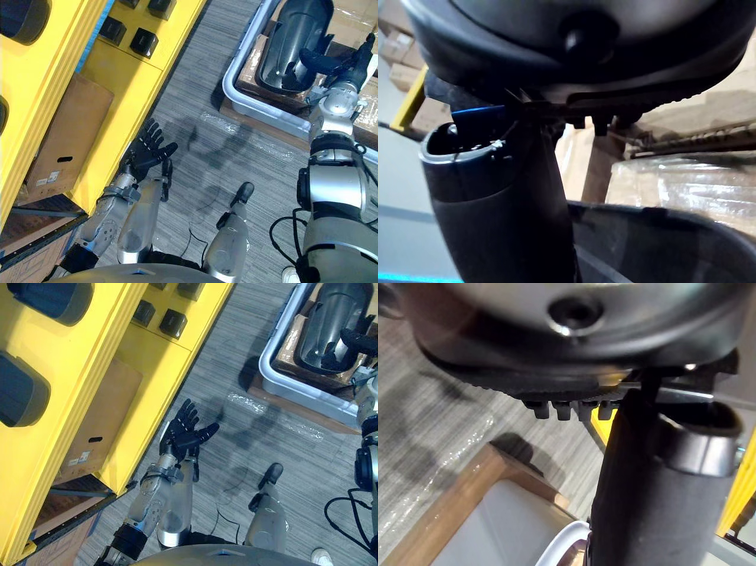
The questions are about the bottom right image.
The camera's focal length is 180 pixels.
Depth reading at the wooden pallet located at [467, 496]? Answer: 0.614m.
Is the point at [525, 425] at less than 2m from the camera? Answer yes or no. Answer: Yes.
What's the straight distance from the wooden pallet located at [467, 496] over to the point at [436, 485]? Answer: 0.146m.
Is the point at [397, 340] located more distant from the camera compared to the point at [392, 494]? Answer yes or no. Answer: No.
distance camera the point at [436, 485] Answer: 0.653m.
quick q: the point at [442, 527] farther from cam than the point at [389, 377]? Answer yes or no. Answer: Yes.
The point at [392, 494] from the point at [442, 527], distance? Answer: 0.195m.
